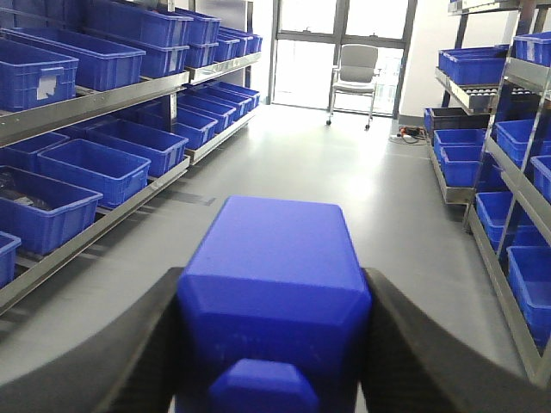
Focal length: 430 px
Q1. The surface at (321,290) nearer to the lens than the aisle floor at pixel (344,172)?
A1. yep

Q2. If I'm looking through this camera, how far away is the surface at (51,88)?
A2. 1.48 m

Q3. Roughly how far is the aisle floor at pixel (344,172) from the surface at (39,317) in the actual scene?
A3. 2.40 m

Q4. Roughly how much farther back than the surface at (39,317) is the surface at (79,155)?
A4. 0.65 m

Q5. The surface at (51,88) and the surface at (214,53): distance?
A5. 1.67 m

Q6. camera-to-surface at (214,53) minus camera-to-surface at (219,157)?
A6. -0.60 m

